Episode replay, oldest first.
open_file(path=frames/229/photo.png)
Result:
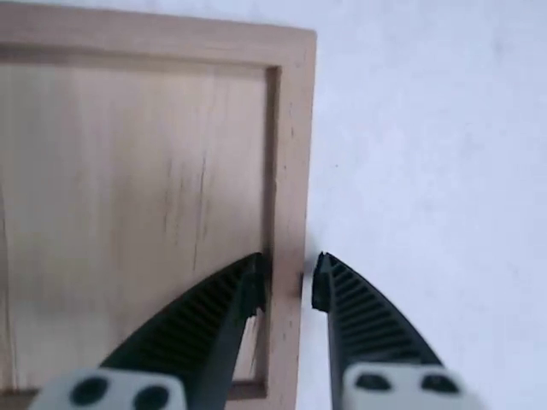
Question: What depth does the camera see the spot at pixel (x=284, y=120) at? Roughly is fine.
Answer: 5in

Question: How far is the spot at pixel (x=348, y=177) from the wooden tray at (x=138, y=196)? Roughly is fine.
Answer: 3in

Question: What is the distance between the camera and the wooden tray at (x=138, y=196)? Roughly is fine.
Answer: 5in

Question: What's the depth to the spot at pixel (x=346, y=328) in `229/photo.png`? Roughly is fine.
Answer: 4in

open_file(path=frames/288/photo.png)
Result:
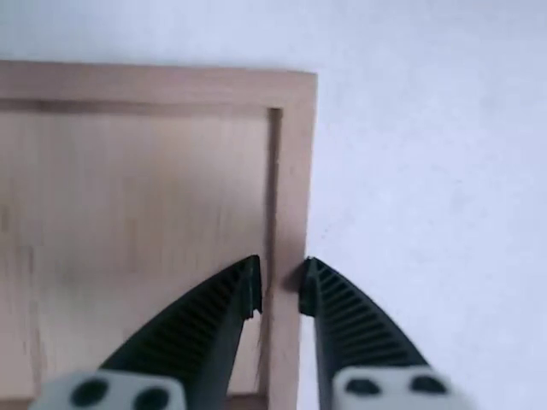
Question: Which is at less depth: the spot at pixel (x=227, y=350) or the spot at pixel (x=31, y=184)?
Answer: the spot at pixel (x=227, y=350)

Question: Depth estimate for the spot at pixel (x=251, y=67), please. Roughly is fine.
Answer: 5in

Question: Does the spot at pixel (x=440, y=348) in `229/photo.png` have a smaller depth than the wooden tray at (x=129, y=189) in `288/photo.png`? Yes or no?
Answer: no

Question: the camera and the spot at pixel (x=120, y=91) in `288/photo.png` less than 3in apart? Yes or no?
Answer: no

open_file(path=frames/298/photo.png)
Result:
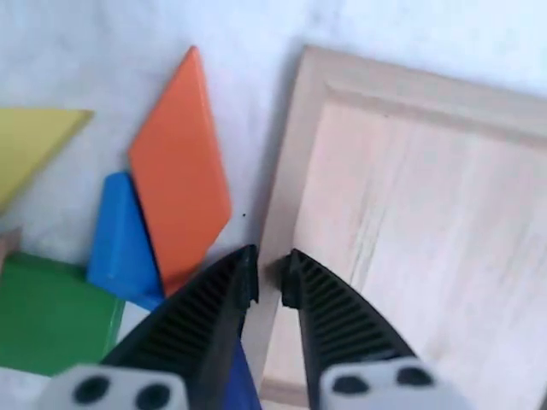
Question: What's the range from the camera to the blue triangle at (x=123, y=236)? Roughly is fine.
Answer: 5in

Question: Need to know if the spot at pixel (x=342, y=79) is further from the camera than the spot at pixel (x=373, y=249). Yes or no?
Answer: no

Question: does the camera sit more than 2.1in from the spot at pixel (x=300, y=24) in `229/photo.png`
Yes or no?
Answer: yes

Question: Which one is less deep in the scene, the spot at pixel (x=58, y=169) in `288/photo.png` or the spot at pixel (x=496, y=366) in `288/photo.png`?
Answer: the spot at pixel (x=58, y=169) in `288/photo.png`

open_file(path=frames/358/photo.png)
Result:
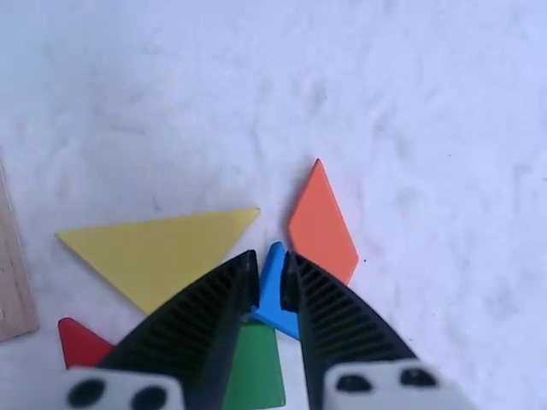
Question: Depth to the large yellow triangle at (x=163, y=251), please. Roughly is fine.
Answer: 7in

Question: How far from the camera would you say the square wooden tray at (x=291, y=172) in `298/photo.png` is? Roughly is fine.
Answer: 5in

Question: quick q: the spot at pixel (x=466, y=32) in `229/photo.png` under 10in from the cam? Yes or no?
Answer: yes

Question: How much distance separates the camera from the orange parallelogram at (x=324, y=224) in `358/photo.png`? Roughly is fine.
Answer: 7in

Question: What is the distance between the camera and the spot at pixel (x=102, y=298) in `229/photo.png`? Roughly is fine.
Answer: 5in

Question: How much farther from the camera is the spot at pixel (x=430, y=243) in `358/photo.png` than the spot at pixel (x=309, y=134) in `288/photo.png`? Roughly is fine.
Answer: 2in

